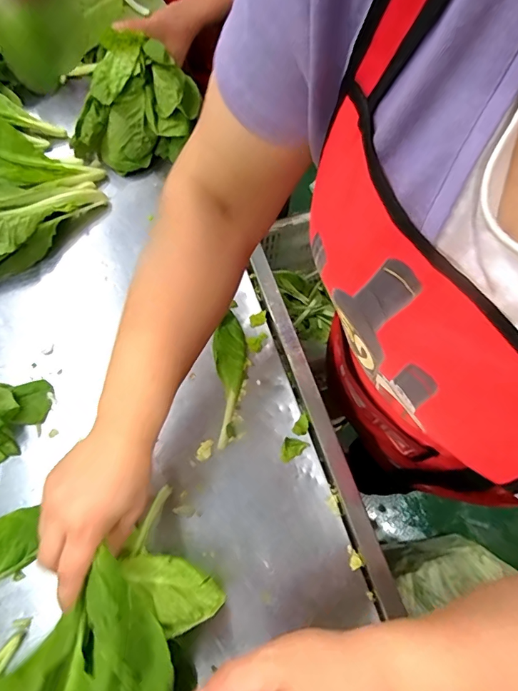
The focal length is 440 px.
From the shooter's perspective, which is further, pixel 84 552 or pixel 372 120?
pixel 84 552

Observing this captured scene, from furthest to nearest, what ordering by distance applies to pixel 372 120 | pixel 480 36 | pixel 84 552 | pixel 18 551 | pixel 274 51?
pixel 18 551
pixel 84 552
pixel 274 51
pixel 372 120
pixel 480 36

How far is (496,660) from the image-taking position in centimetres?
24.4

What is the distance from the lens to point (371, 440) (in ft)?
2.600

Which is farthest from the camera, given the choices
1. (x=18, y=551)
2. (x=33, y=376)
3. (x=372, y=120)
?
(x=33, y=376)

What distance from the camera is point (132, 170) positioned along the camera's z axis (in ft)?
1.998

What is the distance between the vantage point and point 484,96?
0.181m

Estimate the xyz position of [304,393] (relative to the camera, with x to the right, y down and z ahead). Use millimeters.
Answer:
(50, 53, 485)

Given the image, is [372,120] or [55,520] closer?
[372,120]

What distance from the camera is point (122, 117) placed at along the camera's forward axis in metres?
0.571

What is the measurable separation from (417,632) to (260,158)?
0.334m

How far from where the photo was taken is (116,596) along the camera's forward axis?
0.311 metres

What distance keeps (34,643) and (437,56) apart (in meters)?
0.542

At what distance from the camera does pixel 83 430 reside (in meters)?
0.500

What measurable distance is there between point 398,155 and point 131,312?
22.2 cm

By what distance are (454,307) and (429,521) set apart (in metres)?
1.194

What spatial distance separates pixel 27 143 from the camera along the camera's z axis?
1.861ft

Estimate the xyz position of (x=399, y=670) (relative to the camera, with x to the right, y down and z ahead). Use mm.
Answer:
(80, 185, 251)

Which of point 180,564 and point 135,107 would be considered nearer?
point 180,564

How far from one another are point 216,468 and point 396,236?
0.339 meters

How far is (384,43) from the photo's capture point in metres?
0.206

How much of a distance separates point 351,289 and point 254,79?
13.8 cm

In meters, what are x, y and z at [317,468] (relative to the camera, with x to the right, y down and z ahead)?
(0.062, 0.132, 0.472)
